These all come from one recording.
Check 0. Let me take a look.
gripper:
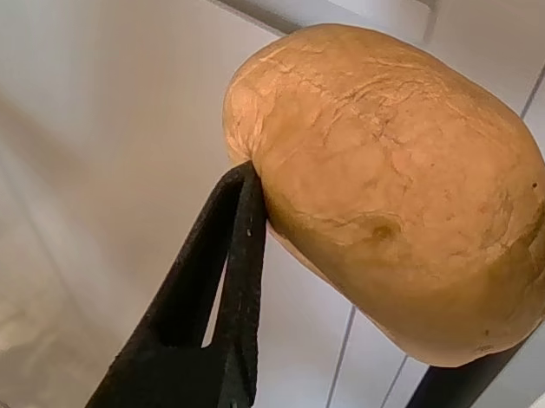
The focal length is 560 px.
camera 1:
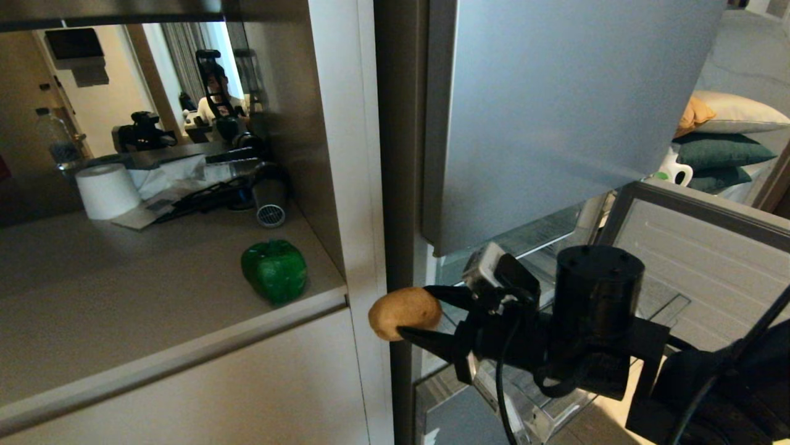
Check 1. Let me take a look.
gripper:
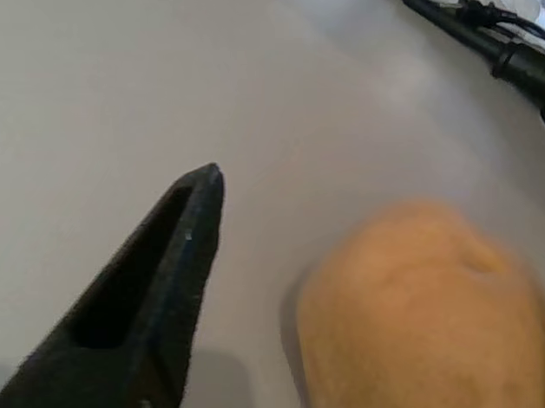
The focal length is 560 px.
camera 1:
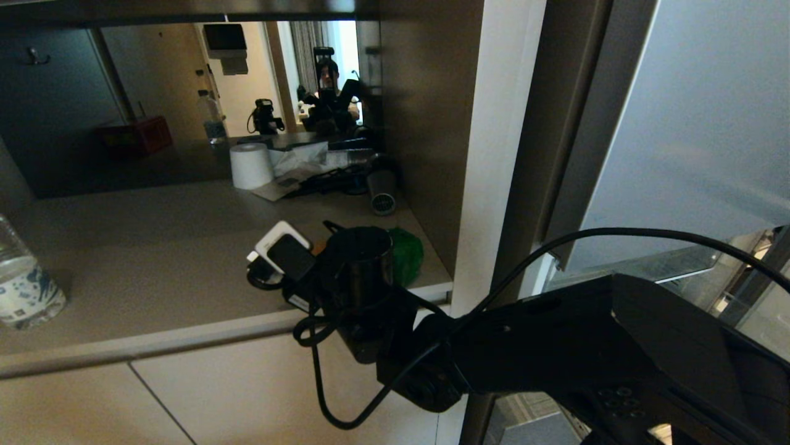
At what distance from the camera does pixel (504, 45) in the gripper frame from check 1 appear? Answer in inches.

13.1

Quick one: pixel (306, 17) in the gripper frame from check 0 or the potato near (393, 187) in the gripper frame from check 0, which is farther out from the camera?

pixel (306, 17) in the gripper frame from check 0

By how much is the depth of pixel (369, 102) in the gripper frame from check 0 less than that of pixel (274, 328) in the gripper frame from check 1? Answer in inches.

1.6

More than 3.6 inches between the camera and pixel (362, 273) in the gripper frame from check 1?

yes

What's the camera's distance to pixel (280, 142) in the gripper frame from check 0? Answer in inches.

4.4

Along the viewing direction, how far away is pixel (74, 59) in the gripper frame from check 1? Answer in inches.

7.2

